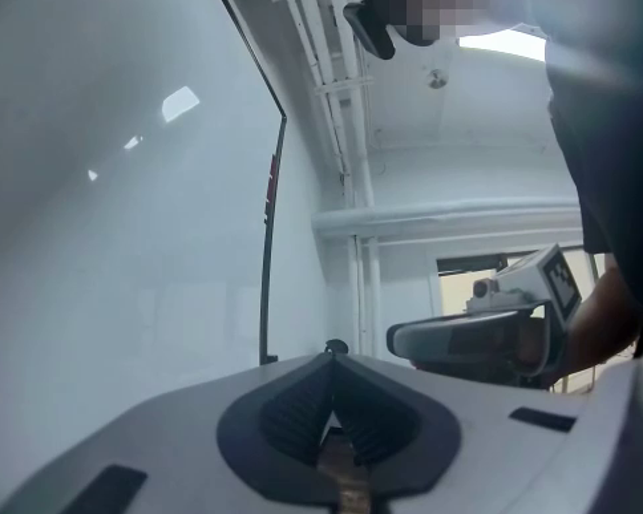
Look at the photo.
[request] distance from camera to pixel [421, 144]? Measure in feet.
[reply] 7
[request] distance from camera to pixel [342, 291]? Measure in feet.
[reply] 7
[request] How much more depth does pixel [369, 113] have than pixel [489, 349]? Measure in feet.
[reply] 6
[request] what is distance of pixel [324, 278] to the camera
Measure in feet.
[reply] 7
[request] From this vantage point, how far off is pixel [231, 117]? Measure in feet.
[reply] 1
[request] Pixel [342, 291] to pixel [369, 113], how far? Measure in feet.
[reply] 7
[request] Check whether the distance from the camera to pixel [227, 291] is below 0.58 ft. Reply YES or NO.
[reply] NO
